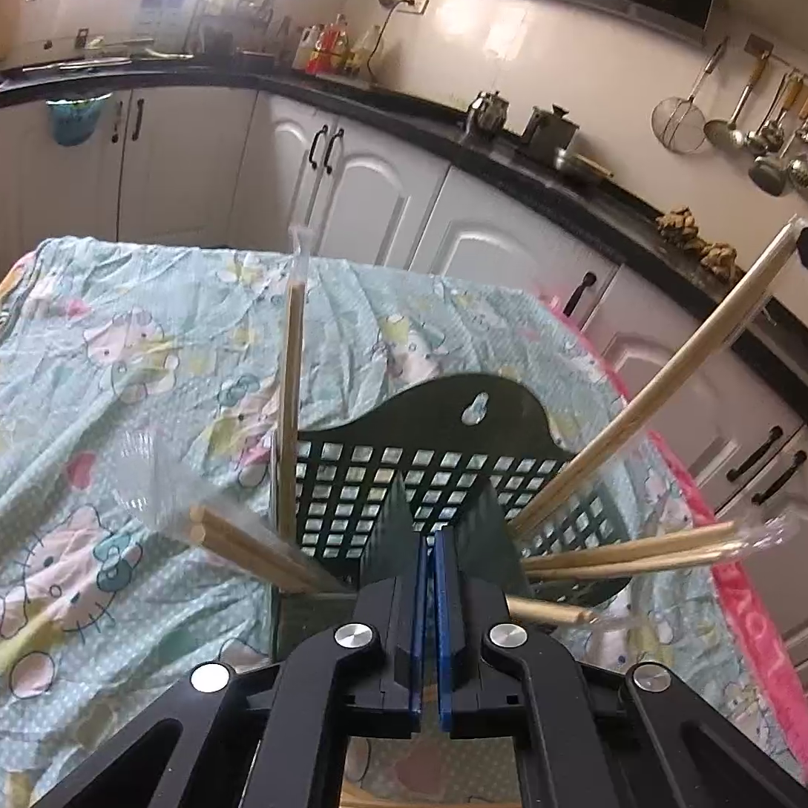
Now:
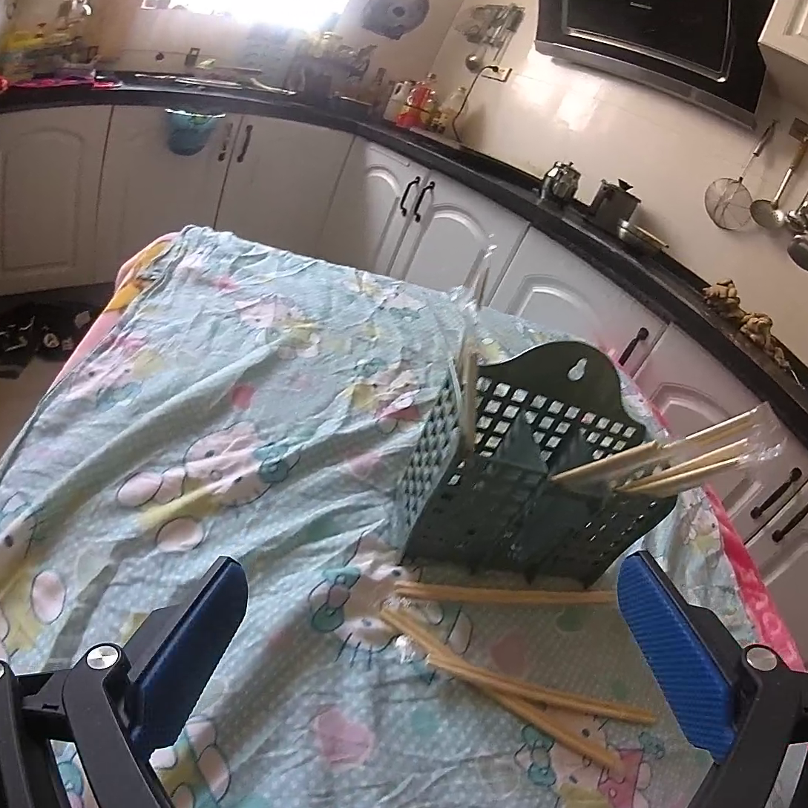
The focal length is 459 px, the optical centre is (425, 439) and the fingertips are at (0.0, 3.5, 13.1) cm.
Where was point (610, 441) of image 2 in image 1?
[539, 482]
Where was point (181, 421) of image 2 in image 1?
[15, 523]
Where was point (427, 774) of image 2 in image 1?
out of view
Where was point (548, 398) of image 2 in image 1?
[437, 451]
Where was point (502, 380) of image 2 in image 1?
[360, 442]
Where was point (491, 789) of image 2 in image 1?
out of view
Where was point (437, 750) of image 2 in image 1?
out of view
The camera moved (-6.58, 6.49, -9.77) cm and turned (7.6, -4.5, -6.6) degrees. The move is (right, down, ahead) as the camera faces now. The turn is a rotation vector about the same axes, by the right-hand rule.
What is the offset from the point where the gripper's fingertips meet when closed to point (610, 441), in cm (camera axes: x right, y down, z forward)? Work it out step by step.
In image 1: (539, 482)
Lens distortion: small
With the camera's turn undone = (539, 482) rotated by (-7.6, 4.5, 6.6) degrees = (572, 562)
Disparity in y = 562 − 441 = 121 px
Pixels from centre = 562 − 439 = 123 px
Depth = (focal length × move down − pixels from centre × move ahead) ÷ disparity = (459 × 6.49 − 123 × (-9.77)) ÷ 121 = (2978.91 − (-1201.71)) ÷ 121 = 4180.62 ÷ 121 = 34.6 cm
Right of the camera ≈ 14.7 cm
Down from the camera ≈ 0.1 cm
From the fingertips = (right, down, depth) − fingertips = (14.7, 0.1, 34.6) − (0.0, 3.5, 13.1) = (14.7, -3.4, 21.5) cm
Is that point where the fingertips would close? no
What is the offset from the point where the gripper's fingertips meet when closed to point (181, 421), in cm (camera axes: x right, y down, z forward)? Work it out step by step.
In image 1: (15, 523)
Lens distortion: too large to triangulate
Depth by eye ≈ 30.9 cm
Right of the camera ≈ -18.3 cm
Down from the camera ≈ -1.4 cm
From the fingertips = (right, down, depth) − fingertips = (-18.3, -1.4, 30.9) − (0.0, 3.5, 13.1) = (-18.3, -4.9, 17.8) cm
Is that point where the fingertips would close? no
